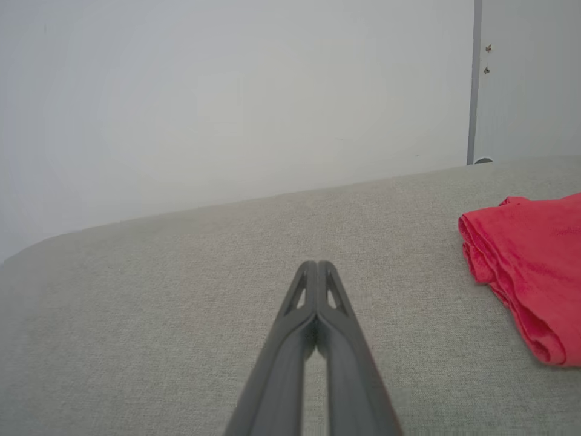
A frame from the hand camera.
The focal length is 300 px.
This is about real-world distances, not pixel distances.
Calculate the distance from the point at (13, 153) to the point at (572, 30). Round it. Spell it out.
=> one hundred twenty-two centimetres
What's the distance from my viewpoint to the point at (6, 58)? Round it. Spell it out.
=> sixty-five centimetres
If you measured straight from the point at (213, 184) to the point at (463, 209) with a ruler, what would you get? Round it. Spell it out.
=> fifty-eight centimetres
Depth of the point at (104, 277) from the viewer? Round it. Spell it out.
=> thirty-nine centimetres
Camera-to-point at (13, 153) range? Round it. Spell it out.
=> seventy-six centimetres
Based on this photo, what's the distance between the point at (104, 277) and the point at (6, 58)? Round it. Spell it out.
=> fifty-nine centimetres
